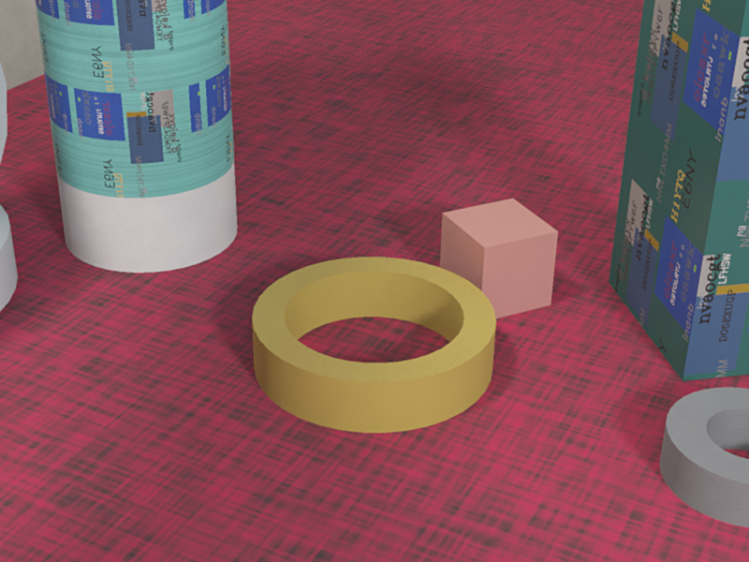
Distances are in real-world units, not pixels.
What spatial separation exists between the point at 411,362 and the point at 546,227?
0.113 m

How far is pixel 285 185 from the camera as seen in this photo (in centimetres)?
67.5

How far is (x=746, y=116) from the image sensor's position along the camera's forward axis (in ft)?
1.478

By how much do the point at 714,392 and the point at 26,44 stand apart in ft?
8.160

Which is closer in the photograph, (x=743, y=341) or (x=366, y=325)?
(x=743, y=341)

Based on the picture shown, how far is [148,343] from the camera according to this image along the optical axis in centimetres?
52.8

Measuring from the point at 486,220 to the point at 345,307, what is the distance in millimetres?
77

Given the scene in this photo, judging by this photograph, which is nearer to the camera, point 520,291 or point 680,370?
point 680,370

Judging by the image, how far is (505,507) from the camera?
17.12 inches

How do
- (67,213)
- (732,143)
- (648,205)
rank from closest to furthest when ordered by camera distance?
(732,143) < (648,205) < (67,213)

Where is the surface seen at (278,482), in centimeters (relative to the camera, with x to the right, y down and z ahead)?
(-3.6, 7.5, 44.5)

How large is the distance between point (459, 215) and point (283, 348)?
0.121 metres

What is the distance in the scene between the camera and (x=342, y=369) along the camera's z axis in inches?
18.45

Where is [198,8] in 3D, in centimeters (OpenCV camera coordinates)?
(-7.9, -12.2, 53.8)

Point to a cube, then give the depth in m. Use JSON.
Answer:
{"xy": [501, 254], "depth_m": 0.535}

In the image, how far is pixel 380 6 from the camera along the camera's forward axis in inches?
38.79

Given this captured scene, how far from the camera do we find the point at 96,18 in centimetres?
52.3

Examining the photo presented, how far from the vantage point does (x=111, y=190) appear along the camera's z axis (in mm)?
564
